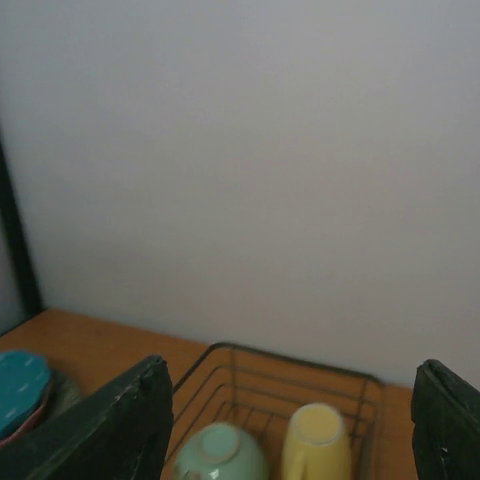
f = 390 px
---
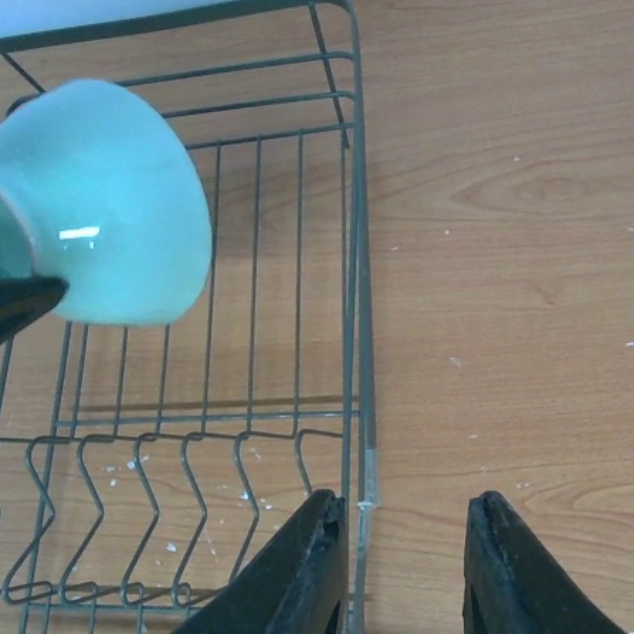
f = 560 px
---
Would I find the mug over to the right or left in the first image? Right.
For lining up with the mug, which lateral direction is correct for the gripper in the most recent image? Left.
